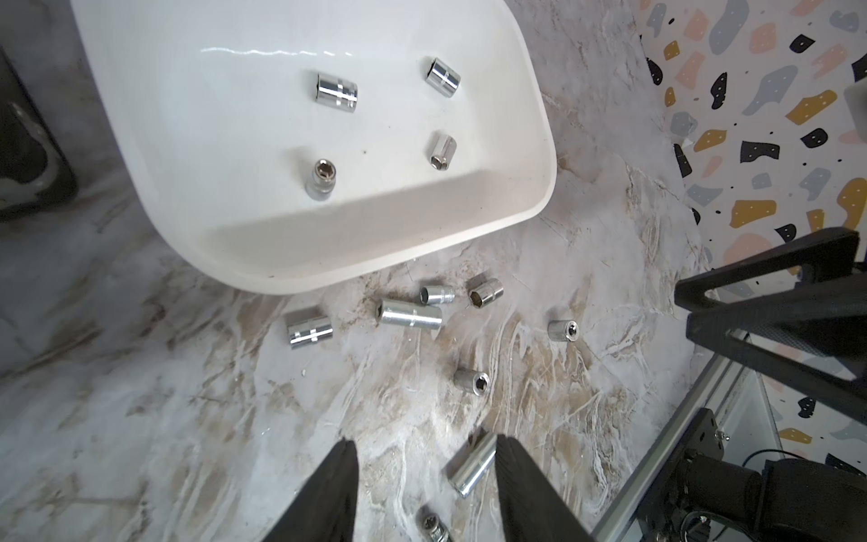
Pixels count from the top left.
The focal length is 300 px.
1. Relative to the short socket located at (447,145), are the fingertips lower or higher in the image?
lower
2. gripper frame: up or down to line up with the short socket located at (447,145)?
up
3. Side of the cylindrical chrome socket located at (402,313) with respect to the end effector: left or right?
left
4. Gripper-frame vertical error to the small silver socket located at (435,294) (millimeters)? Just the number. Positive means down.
24
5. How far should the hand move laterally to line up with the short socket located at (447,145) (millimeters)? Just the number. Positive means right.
15
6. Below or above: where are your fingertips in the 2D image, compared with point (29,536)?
above
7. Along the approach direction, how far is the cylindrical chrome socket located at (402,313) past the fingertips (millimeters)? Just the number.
119
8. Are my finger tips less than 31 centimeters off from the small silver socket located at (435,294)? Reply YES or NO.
YES
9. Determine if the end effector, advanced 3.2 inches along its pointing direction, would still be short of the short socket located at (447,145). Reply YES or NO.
YES
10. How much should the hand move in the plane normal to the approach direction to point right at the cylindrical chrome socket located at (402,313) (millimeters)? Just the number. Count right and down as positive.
-19, 27
